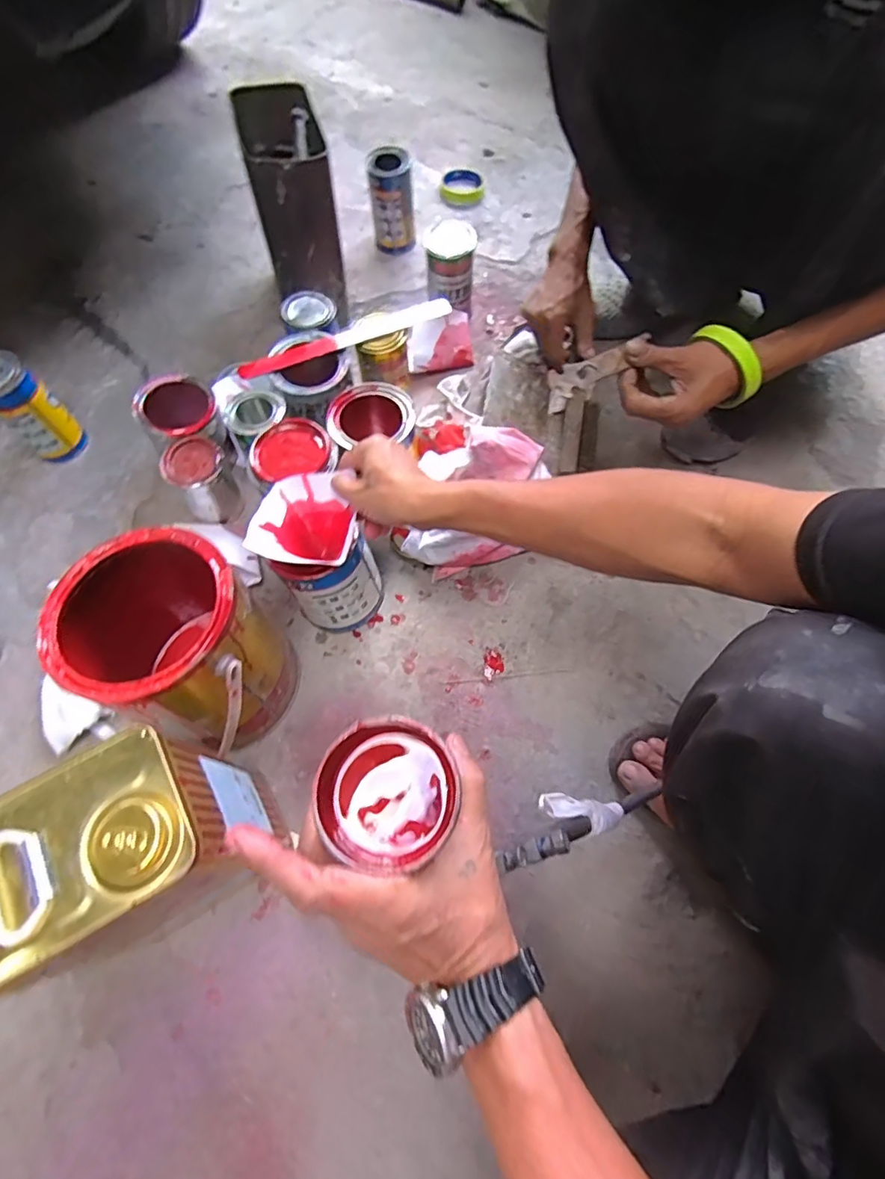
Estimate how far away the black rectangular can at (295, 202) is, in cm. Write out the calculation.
Edges: (286, 82), (341, 323)
Physical size ≈ 36.4 cm
Apparent size = sqrt((341 - 286)^2 + (323 - 82)^2) = 247 px
Focal length ≈ 540 px
Distance = focal length * physical size / apparent size = 540 * 36.4 / 247 = 79.6 cm
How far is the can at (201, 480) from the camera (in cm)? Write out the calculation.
Edges: (173, 442), (238, 519)
Physical size ≈ 13.2 cm
Apparent size = sqrt((238 - 173)^2 + (519 - 442)^2) = 101 px
Distance = focal length * physical size / apparent size = 540 * 13.2 / 101 = 70.6 cm
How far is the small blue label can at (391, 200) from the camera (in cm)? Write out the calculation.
Edges: (387, 146), (394, 254)
Physical size ≈ 18.5 cm
Apparent size = sqrt((394 - 387)^2 + (254 - 146)^2) = 108 px
Distance = focal length * physical size / apparent size = 540 * 18.5 / 108 = 92.5 cm
